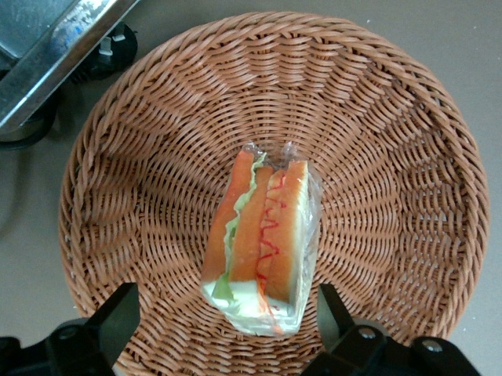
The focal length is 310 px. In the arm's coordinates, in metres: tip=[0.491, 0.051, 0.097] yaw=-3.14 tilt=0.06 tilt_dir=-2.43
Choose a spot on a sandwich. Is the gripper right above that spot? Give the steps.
Sandwich: at (259, 247)
Where the gripper would land: (230, 289)
Error right in the picture ≈ 0.014 m
Error up in the picture ≈ 0.027 m
Picture right, in the arm's axes = (cos(yaw), sin(yaw)) = (cos(-3.14), sin(-3.14)) = (-1.000, -0.002)
Picture up, in the arm's axes = (-sin(yaw), cos(yaw)) = (0.002, -1.000)
Move = error right × picture right + error up × picture up = 0.014 × (-1.000, -0.002) + 0.027 × (0.002, -1.000) = (-0.014, -0.027) m
New position = tip + move = (0.491, 0.051) + (-0.014, -0.027) = (0.477, 0.024) m
Length of the move = √((-0.014)² + (-0.027)²) = 0.030 m
Lined up (within 0.02 m)? 0.030 ≥ 0.02, so no
